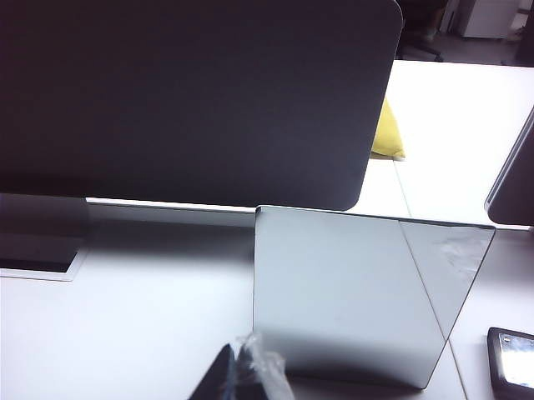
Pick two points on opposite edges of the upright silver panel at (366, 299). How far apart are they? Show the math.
Real size: about 19.0 cm
Opposite edges: (254, 289), (462, 308)
Size in the image = sqrt((462 - 254)^2 + (308 - 289)^2) = 209 px
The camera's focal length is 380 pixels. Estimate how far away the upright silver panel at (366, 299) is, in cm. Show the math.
Depth = focal length * real size / size in the image = 380 * 19.0 / 209 = 34.5 cm
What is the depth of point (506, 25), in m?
3.088
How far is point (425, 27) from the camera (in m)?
2.827
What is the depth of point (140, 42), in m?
0.451
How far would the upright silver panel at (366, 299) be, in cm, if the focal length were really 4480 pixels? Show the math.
Depth = focal length * real size / size in the image = 4480 * 19.0 / 209 = 407.3 cm
